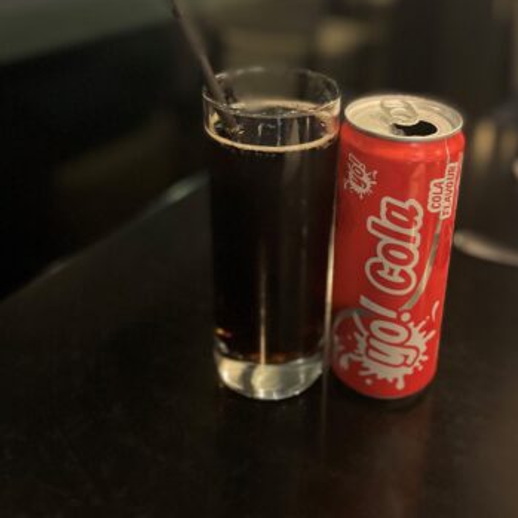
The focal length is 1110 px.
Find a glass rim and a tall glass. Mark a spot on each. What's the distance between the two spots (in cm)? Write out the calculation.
Glass rim: at (278, 71), depth ≈ 57.0 cm
Tall glass: at (272, 226), depth ≈ 52.3 cm
Difference in the image plane ≈ 7.5 cm
Depth difference = 57.0 − 52.3 = 4.7 cm
Distance = √(difference in the image plane² + depth difference²) = √(7.5² + 4.7²) = 8.9 cm
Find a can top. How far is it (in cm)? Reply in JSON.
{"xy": [404, 117], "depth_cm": 52.2}
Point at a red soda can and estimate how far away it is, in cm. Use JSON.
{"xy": [394, 241], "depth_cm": 50.5}
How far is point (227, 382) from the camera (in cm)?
54.2
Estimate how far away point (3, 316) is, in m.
0.587
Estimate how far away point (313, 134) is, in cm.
51.9
